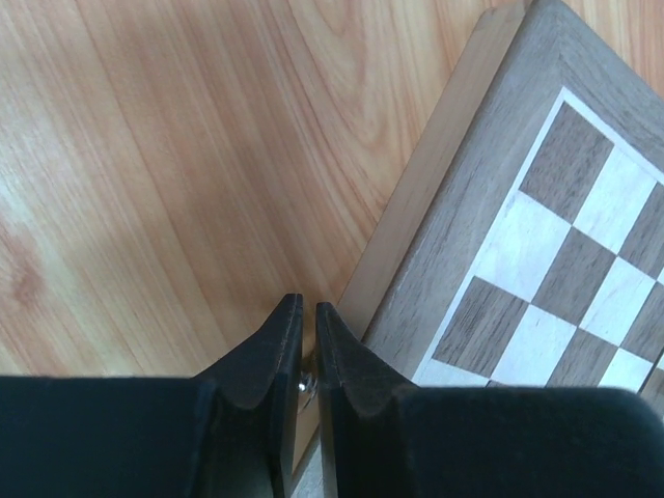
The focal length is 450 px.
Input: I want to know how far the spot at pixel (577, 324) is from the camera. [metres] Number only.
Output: 0.172
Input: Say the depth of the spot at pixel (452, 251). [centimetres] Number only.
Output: 14.3
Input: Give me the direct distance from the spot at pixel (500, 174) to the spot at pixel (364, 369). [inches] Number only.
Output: 3.3
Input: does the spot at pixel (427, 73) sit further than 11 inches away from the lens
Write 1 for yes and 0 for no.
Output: 0
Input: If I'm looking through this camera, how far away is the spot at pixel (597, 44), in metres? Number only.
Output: 0.140
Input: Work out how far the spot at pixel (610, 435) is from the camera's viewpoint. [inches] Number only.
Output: 1.3
